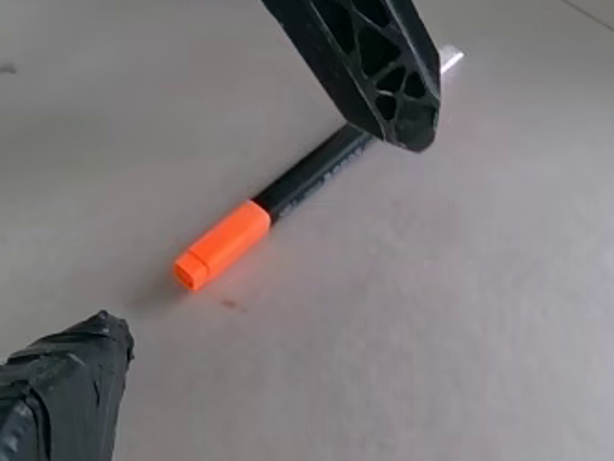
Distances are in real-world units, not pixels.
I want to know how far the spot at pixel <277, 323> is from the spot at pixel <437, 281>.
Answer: 5.1 cm
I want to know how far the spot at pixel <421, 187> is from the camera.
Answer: About 23.7 cm from the camera.
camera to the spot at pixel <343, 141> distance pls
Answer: Somewhere near 23.7 cm.
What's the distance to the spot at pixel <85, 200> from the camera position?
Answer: It's 21.2 cm away.
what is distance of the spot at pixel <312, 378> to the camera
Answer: Approximately 18.9 cm.
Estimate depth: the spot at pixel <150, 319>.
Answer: It's about 19.3 cm away.
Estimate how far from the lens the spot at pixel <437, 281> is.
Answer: Its depth is about 21.5 cm.
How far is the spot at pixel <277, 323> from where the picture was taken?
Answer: Close to 19.8 cm.
